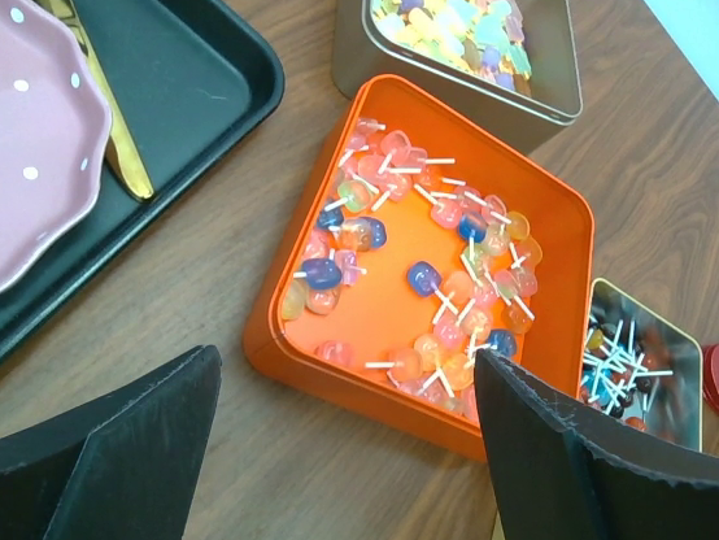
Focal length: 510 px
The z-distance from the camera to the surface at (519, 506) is 0.10m.
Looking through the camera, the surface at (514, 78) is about 0.44m away.
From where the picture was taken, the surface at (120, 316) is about 0.25m away.
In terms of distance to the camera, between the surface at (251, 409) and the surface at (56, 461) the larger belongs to the surface at (251, 409).
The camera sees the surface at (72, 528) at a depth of 0.07m.
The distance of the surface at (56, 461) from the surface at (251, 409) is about 0.20m.
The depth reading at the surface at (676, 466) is 0.06m.
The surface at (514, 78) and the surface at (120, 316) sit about 0.37m from each other.
